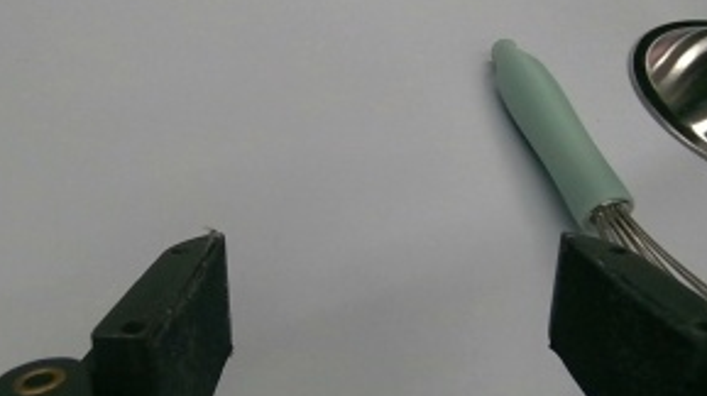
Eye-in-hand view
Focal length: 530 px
**If this photo were rotated 180 degrees, which would then sit nearer the bottom edge, the whisk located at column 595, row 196 or the mint-green handle?
A. the mint-green handle
B. the whisk**
A

**To protect a centred gripper from the mint-green handle, on which side should a bumper pad go, left or right?
A. right
B. left**
A

**If someone accidentally deleted half the image and the mint-green handle vanished, which half went, left or right?
A. left
B. right**
B

**If fog creeps into the image from the top edge, which of the mint-green handle or the whisk is swallowed first?
A. the mint-green handle
B. the whisk**
A

